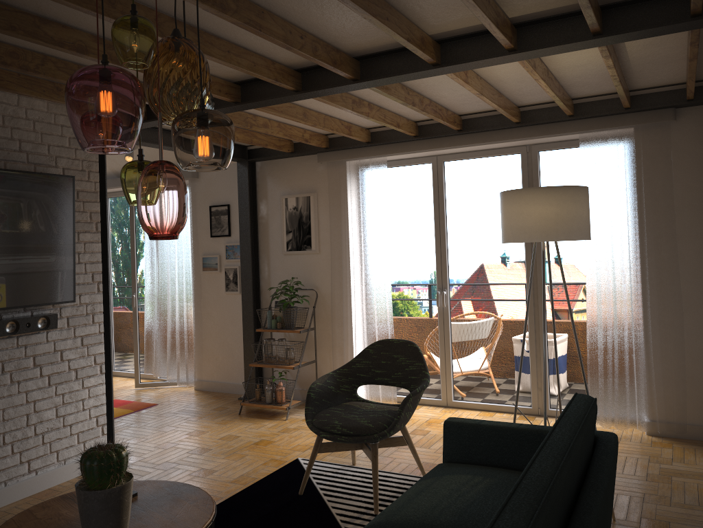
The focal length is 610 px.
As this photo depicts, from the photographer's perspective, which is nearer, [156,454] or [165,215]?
[165,215]

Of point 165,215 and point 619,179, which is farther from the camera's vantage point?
point 619,179

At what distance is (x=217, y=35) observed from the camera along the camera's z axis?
2.95 m

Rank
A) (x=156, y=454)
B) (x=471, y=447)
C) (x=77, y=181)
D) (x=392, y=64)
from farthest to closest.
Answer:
(x=156, y=454) → (x=77, y=181) → (x=392, y=64) → (x=471, y=447)

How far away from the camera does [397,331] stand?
566 cm

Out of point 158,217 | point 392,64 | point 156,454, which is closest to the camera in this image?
point 158,217

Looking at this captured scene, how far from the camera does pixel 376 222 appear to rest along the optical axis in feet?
17.9

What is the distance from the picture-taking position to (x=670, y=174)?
4.36 m

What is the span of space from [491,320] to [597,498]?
327cm

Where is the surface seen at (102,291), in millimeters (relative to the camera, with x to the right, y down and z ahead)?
(-1838, 396, 4493)

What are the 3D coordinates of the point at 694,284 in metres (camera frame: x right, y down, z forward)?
(2.43, 0.33, 4.31)

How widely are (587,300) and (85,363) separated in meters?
3.65

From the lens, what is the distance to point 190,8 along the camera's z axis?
2.62 m

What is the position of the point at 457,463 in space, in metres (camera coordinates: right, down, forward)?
(0.49, 1.04, 2.80)

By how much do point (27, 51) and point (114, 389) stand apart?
461 centimetres

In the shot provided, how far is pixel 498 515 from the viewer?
148 centimetres

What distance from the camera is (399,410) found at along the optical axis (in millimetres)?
3408

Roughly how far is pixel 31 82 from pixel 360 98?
2061mm

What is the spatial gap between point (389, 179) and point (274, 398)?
2.25 metres

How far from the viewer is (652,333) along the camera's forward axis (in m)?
4.37

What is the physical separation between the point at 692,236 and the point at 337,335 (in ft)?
9.88

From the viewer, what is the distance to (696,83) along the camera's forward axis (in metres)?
4.19
